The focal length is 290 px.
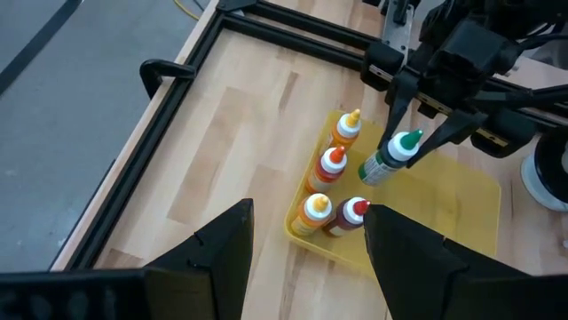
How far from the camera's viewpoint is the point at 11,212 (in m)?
1.11

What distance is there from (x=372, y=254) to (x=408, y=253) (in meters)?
0.02

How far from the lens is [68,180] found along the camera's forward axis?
1.19m

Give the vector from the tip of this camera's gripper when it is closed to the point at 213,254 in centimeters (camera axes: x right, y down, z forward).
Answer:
(-2.6, 0.1, -4.6)

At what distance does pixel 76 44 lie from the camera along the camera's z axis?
144.8 centimetres

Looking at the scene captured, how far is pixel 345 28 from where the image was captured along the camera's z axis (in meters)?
0.52

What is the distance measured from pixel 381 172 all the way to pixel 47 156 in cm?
144.1

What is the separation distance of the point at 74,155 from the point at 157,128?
1116mm

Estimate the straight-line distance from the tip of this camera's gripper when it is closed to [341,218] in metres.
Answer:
0.22

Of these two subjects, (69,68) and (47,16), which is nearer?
(69,68)

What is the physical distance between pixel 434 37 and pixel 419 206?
247 millimetres

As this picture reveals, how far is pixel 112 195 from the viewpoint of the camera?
358 mm

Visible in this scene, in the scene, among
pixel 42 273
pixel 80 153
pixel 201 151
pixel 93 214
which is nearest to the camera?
pixel 42 273

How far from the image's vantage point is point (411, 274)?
7.6cm

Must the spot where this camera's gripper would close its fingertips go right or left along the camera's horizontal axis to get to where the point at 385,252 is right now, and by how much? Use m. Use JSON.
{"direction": "right", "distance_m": 0.021}

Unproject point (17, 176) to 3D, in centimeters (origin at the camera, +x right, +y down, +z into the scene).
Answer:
(-110.7, 5.6, 117.0)

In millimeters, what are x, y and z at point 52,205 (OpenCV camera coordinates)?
(-940, 173, 1143)

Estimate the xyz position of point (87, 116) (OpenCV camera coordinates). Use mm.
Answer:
(-916, -214, 1309)

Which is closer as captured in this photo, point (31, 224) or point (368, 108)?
point (368, 108)

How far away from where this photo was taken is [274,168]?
16.42 inches

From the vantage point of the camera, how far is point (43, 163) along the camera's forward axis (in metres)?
1.20

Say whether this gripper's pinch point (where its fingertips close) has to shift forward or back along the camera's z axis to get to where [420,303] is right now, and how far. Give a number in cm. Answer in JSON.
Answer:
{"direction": "back", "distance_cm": 3.8}

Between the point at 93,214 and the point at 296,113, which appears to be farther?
the point at 296,113

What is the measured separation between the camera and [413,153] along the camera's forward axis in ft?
0.95

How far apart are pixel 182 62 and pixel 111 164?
3.174ft

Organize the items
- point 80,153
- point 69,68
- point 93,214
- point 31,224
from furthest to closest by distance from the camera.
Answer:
point 69,68
point 80,153
point 31,224
point 93,214

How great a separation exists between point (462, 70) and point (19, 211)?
1513 millimetres
